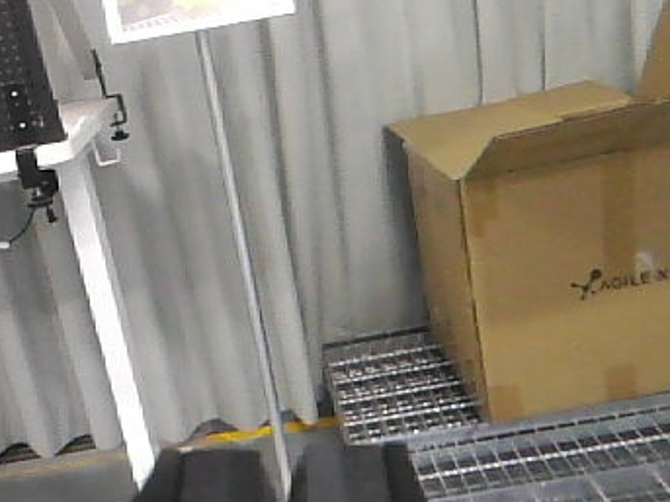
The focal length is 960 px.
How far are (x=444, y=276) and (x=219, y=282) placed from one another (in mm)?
579

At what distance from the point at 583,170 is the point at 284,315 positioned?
2.706ft

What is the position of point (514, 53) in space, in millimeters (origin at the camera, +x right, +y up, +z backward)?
(407, 448, -2234)

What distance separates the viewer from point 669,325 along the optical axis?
1.713 m

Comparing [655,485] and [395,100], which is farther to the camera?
[395,100]

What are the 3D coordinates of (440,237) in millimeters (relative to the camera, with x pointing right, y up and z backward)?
(200, 26, -1848)

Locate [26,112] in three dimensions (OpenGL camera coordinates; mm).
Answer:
(-445, 200, -1380)

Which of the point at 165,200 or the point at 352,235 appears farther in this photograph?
the point at 352,235

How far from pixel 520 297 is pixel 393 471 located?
1.589 m

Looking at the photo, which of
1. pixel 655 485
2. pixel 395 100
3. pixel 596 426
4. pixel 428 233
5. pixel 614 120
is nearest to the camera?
pixel 614 120

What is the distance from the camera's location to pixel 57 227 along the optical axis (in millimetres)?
2099

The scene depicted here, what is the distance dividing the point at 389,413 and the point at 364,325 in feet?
1.807

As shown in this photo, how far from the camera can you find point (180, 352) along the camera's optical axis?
7.385ft

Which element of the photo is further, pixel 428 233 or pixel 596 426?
pixel 428 233

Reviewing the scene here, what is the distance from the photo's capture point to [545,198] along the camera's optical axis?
1.624m

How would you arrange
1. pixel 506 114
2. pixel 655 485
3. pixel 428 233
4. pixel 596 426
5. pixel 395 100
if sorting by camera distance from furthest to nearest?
pixel 395 100, pixel 506 114, pixel 428 233, pixel 596 426, pixel 655 485

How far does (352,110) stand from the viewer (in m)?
2.214

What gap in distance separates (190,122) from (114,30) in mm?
608

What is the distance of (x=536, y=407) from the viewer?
5.634 feet

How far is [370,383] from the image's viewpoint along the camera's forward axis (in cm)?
200.4

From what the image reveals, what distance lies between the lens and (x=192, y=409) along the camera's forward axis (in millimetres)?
2289

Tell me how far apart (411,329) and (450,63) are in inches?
25.16

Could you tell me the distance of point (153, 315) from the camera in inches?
85.91
